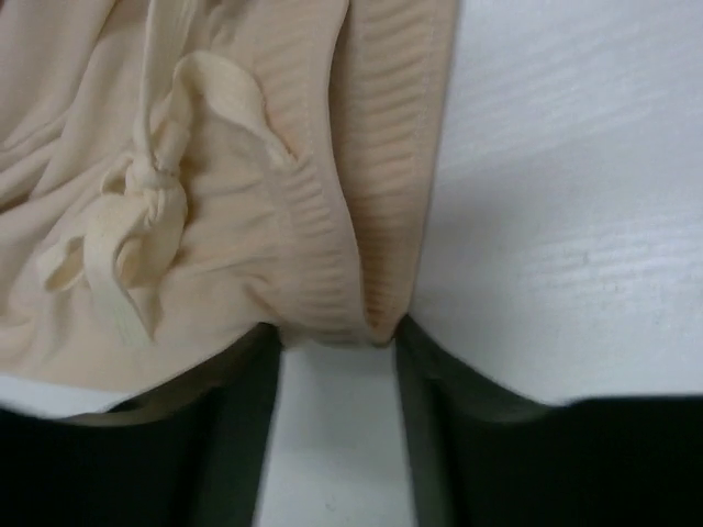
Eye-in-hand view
Query: Estimate the distance between the camera and the ribbed waistband @ (385, 166). Use cm.
Result: Approximately 12.6 cm.
Query: From the camera, how far is the spot at pixel (389, 31) in cm?
Result: Approximately 11.1 cm.
Query: What distance is there between the spot at pixel (33, 392) and the ribbed waistband @ (385, 166) in cm?
Result: Approximately 22.6 cm.
Query: Depth of the spot at pixel (634, 212) from the viewer in cm?
Result: Approximately 11.9 cm.
Query: Estimate depth: the spot at pixel (226, 38). Use cm.
Result: Approximately 11.9 cm.
Query: distance from camera to the spot at pixel (33, 392) in cm?
Result: Approximately 22.6 cm.
